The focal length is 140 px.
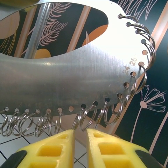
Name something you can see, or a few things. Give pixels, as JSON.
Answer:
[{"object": "keyring", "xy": [142, 82]}]

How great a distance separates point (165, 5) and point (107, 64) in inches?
22.76

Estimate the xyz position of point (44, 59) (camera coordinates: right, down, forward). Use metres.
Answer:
(-0.033, -0.020, 0.113)

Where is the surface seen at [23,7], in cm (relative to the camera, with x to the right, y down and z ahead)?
(-5.8, -7.4, 13.0)

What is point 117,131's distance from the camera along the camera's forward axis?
58.3cm

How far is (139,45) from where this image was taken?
10.4 centimetres

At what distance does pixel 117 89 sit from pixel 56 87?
0.047 metres

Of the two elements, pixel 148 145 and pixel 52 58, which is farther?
pixel 148 145

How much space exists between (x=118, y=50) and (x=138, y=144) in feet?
1.778

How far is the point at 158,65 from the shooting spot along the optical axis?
1.730ft

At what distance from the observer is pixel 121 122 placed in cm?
57.8

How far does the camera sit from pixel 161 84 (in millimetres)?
520

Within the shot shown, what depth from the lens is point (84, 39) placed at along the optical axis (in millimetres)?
677

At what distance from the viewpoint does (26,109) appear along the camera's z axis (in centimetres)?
11.1

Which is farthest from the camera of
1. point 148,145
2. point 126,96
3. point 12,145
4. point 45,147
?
point 148,145

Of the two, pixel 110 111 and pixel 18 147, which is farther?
pixel 110 111

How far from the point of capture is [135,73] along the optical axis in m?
0.101

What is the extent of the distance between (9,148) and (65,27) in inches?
24.18
